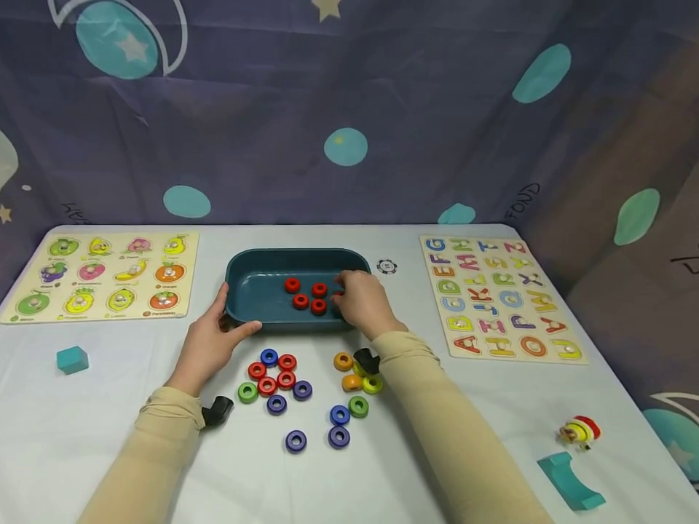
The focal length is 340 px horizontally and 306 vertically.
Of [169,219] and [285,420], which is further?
[169,219]

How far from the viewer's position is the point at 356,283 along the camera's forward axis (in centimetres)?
49.9

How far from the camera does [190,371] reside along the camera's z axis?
40.0 centimetres

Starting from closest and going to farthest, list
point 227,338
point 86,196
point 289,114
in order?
point 227,338 < point 289,114 < point 86,196

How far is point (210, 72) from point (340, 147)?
9.40 inches

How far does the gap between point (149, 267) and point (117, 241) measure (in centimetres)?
11.0

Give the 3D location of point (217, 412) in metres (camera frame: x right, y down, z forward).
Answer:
(-0.177, 0.227, 0.438)

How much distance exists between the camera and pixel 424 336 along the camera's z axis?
592mm

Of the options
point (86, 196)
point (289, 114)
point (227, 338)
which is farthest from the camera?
point (86, 196)

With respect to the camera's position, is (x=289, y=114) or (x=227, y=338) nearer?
(x=227, y=338)

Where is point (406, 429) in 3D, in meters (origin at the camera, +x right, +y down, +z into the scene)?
(0.076, 0.255, 0.482)

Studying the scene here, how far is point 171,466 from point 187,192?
0.49m

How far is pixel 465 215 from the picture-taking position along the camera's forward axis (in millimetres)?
795

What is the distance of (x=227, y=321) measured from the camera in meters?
0.54

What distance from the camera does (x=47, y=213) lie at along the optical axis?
1.956 ft

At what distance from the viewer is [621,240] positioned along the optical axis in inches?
23.79

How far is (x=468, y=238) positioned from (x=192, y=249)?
0.57 metres

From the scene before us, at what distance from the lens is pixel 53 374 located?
0.45 meters

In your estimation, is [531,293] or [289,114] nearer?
[289,114]

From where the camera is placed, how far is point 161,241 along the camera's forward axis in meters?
0.65

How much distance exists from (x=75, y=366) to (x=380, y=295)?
1.513 feet

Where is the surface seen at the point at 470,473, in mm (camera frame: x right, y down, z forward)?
(122, 240, 371)

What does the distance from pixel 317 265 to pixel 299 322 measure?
14.2cm
